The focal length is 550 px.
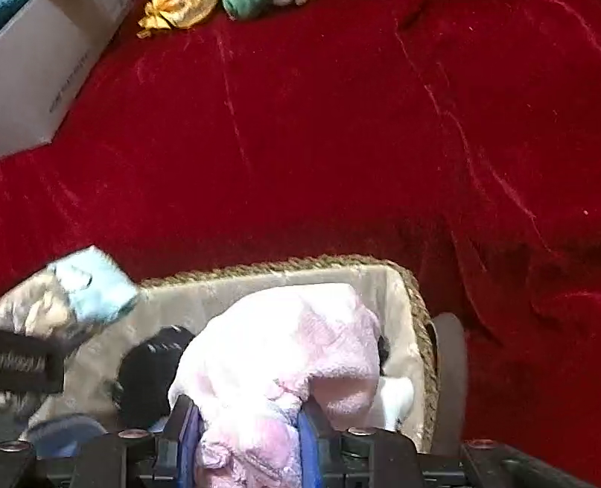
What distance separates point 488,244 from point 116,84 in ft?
1.358

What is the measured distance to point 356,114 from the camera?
0.387m

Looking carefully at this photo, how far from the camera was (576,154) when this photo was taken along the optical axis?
1.012ft

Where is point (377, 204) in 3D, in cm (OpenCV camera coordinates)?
(4.6, -2.3, 32.4)

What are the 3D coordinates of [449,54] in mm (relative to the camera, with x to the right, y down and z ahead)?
(120, -150, 413)

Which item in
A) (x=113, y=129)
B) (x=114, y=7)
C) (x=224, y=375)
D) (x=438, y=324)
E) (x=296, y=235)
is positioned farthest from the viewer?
(x=114, y=7)

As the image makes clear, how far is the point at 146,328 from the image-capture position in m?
0.363

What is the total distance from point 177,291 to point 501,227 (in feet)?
0.666

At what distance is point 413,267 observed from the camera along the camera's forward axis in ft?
1.020

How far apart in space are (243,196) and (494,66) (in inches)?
8.41

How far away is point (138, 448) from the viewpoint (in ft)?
0.289

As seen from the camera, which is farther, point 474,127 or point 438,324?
point 474,127

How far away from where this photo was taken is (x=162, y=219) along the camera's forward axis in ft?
1.207

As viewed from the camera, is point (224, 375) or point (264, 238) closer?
point (224, 375)

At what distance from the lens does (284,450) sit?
0.109 metres

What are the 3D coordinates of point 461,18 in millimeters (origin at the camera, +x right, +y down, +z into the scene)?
(146, -199, 450)

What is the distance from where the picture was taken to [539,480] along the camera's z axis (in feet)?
0.248

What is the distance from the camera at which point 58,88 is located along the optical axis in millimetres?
507

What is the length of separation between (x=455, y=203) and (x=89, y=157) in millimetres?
309

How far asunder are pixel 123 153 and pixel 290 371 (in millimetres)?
362

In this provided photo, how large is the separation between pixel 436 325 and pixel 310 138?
0.630 feet

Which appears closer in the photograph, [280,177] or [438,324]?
[438,324]

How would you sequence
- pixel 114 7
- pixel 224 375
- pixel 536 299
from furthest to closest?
pixel 114 7 → pixel 536 299 → pixel 224 375
